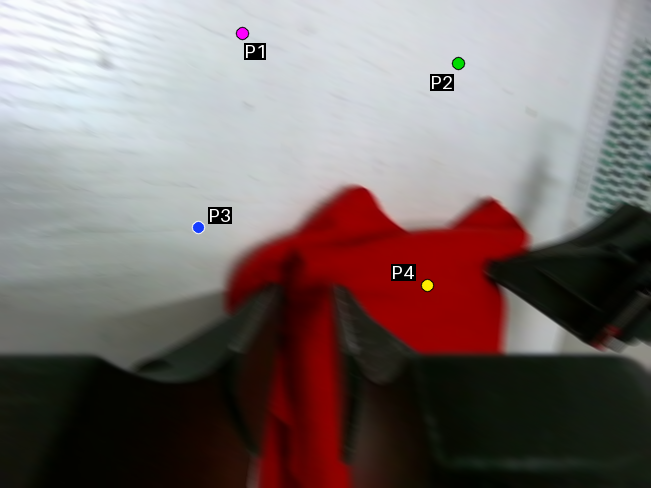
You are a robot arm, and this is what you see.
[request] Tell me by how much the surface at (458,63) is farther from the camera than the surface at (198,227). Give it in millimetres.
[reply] 86 mm
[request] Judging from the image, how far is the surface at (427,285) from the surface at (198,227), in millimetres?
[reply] 155 mm
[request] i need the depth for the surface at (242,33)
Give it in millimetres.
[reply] 119 mm
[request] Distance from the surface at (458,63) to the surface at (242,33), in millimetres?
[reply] 139 mm
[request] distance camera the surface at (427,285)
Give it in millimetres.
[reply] 238 mm
